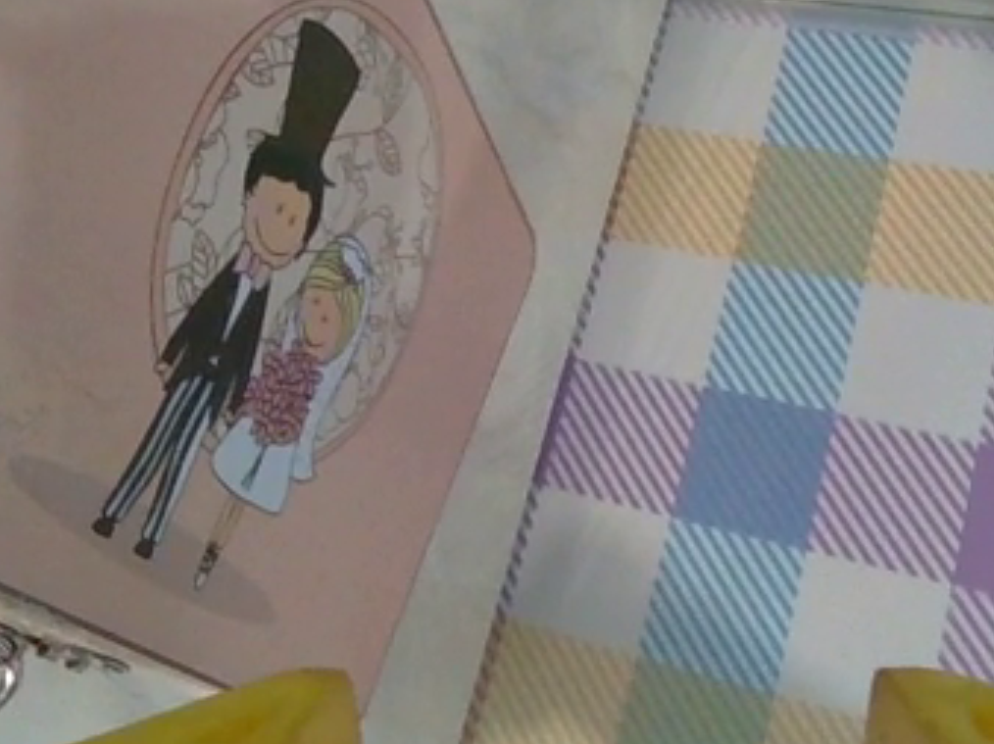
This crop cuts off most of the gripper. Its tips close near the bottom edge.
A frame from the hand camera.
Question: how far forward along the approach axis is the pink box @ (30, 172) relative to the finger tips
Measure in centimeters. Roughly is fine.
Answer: 11cm

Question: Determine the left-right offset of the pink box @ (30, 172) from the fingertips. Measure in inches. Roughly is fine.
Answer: Left: 4in

